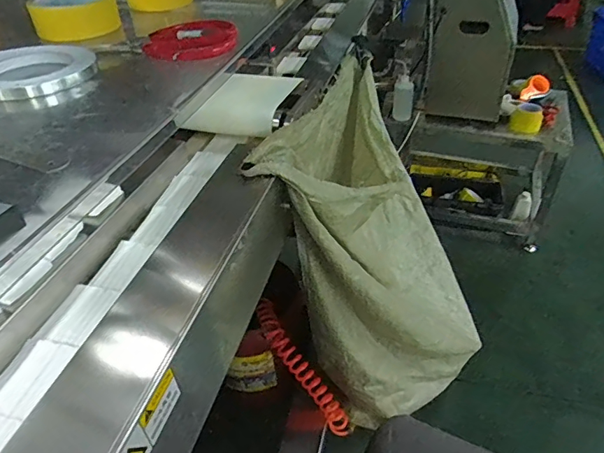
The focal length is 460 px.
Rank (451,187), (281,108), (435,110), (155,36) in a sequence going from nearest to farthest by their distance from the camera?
(155,36) < (281,108) < (435,110) < (451,187)

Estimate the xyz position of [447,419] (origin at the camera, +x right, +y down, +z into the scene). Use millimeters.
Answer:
(413, 551, 1322)

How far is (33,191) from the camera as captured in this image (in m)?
0.292

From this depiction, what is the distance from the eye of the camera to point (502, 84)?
152.2cm

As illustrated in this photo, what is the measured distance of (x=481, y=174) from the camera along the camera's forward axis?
1.988 m

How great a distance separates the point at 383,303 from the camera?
956 mm

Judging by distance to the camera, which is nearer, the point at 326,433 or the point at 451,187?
the point at 326,433

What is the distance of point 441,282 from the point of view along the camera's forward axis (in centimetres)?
132.1

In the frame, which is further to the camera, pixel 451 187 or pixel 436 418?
pixel 451 187

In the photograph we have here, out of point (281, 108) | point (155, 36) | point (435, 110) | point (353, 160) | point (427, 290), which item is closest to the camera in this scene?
point (155, 36)

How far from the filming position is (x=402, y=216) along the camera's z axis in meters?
1.336

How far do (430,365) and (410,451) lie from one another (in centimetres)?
48.1

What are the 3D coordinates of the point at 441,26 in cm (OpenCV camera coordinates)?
(45.7, -65.6, 151.9)

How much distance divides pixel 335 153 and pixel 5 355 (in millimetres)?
831

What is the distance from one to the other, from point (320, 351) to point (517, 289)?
115.4 cm

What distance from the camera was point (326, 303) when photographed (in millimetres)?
947

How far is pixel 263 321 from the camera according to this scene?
1177mm

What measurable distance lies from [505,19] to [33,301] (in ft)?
4.775

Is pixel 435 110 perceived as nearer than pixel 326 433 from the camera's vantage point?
No

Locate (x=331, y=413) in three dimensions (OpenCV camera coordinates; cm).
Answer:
(7.4, 47.9, 118.9)

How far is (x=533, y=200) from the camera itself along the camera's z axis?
179.9 centimetres

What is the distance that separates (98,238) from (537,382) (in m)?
1.237

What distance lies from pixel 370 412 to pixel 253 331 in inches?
15.12
